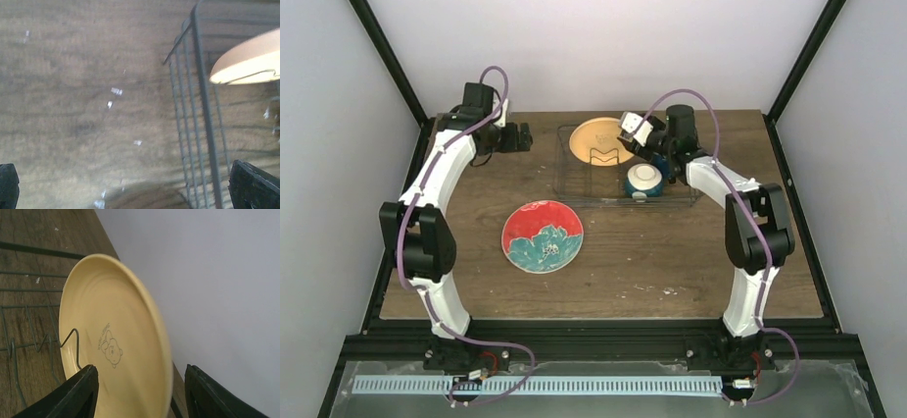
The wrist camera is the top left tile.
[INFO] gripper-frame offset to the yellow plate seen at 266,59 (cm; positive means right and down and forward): +12.8, -1.4, +12.5
